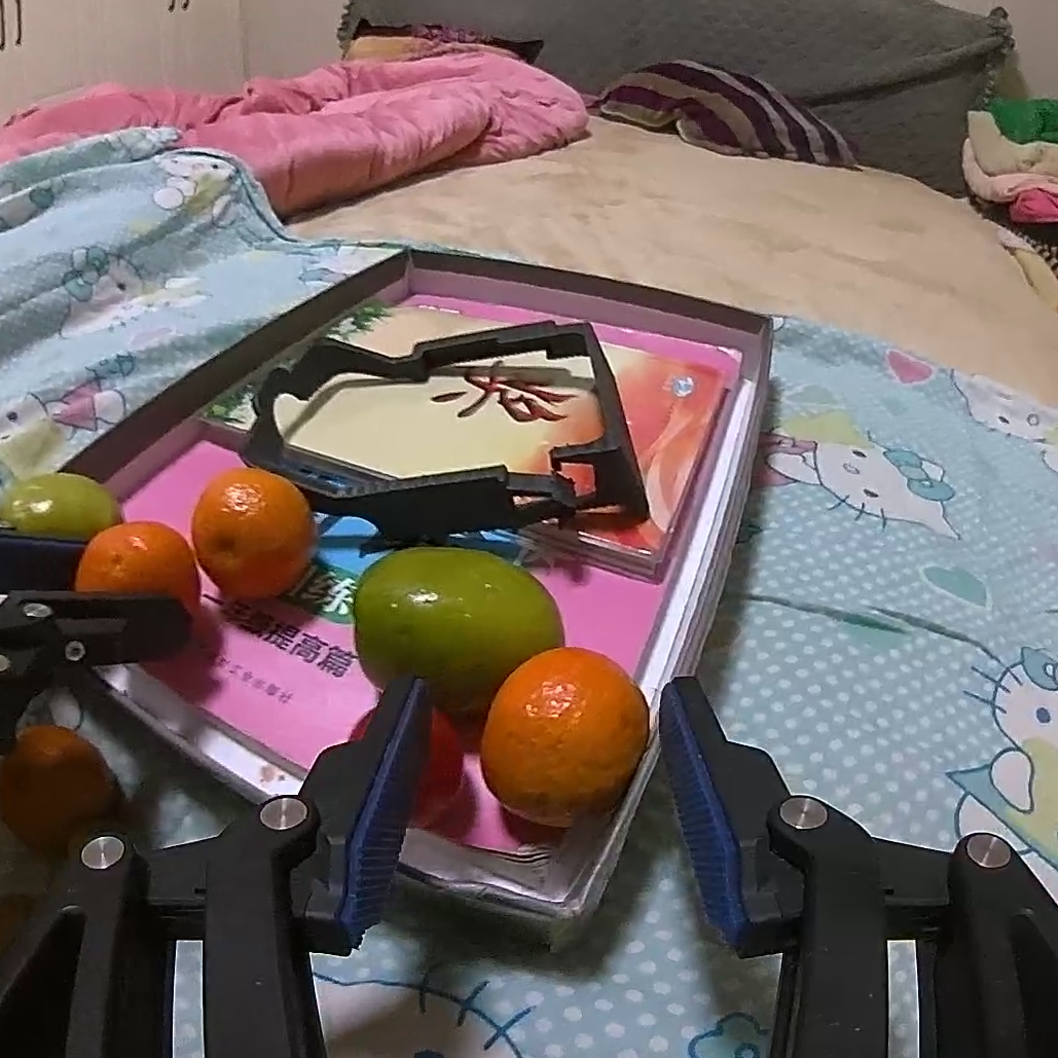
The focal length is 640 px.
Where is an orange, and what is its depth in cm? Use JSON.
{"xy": [566, 735], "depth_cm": 11.7}
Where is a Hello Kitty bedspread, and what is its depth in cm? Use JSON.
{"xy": [975, 566], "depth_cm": 21.2}
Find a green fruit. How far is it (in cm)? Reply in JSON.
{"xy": [458, 612], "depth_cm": 14.4}
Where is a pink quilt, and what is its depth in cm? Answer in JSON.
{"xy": [378, 123], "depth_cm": 64.8}
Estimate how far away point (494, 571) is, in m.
0.15
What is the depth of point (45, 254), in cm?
31.6
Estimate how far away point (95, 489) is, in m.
0.18
